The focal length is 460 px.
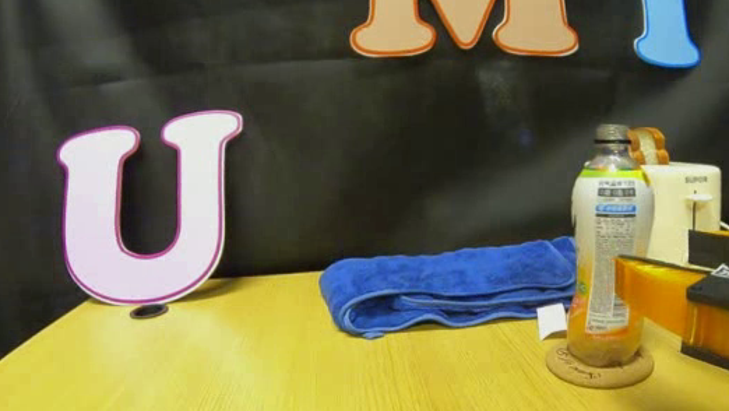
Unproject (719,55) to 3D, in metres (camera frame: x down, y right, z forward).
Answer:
(-0.330, 0.620, 0.577)

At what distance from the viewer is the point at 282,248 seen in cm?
65.0

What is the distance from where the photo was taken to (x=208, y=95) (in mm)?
604

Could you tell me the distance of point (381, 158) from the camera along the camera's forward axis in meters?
0.629

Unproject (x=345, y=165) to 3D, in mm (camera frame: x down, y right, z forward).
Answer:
(-64, -27, 628)

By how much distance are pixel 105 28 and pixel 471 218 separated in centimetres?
66.5

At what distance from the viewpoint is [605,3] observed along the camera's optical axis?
1.938ft

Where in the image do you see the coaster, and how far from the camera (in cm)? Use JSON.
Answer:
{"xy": [601, 365], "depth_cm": 27.9}

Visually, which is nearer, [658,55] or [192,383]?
[192,383]

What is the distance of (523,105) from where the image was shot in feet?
2.027

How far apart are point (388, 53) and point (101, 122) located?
0.441m

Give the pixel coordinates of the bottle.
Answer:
(610, 250)

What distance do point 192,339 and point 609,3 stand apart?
805 millimetres

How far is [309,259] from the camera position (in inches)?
25.83

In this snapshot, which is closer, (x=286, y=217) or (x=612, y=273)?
(x=612, y=273)

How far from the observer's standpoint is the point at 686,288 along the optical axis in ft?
0.497

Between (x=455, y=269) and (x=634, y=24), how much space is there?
0.559 metres

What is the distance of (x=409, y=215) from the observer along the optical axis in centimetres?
64.9
